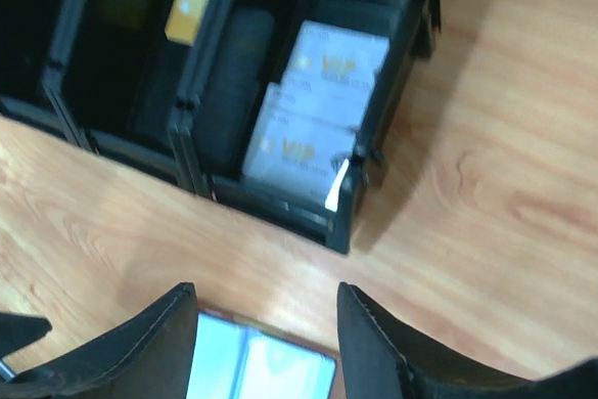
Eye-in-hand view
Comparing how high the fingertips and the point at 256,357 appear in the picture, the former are higher.
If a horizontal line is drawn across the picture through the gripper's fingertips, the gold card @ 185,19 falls above it.
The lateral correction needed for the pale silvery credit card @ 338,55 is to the right.
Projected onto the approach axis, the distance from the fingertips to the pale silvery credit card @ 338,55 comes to 223 mm.
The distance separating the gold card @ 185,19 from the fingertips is 303 mm.
